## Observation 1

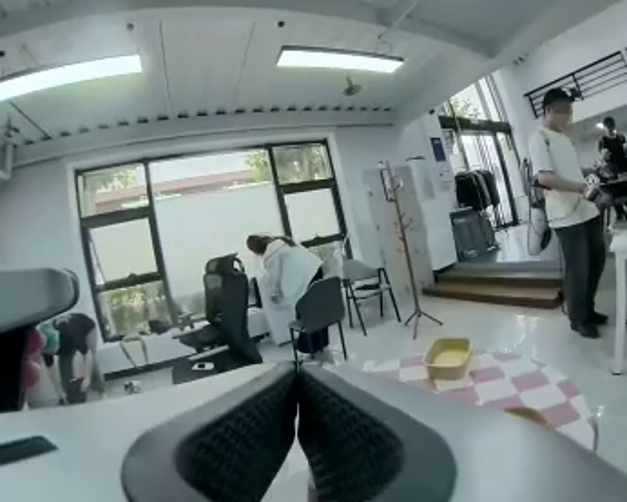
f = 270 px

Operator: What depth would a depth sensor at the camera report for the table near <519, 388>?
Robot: 0.53m
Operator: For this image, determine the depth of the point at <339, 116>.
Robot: 3.66m
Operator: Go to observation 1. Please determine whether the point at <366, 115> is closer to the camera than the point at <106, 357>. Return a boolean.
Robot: false
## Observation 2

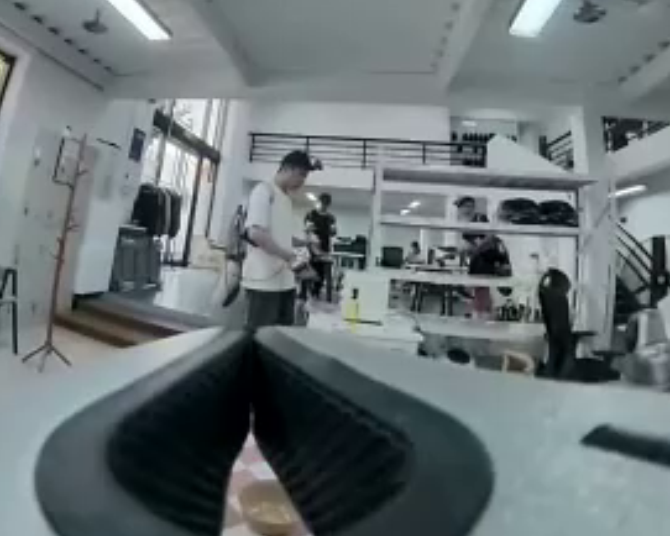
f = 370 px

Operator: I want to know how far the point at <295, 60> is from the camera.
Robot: 3.23m
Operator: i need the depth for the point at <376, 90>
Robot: 3.47m
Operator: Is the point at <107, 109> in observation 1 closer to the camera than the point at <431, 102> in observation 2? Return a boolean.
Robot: true
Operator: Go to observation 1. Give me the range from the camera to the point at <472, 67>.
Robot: 2.62m
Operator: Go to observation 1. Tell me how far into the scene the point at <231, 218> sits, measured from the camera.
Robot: 3.45m
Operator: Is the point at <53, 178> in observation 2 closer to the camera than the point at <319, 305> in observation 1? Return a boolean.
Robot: false
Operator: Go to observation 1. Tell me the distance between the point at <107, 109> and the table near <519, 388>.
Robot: 3.54m
